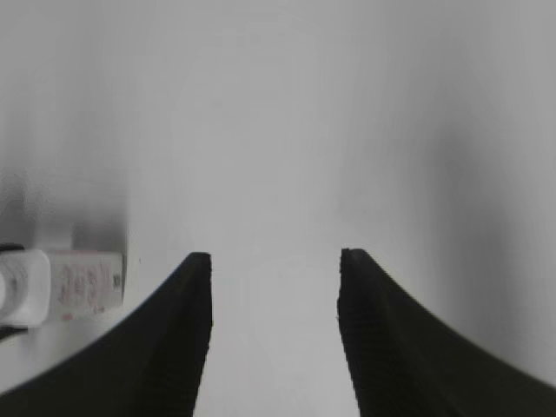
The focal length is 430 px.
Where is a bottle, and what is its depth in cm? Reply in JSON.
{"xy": [47, 286], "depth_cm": 31.6}
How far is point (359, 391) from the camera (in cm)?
10.2
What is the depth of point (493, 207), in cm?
32.2
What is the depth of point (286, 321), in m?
0.355
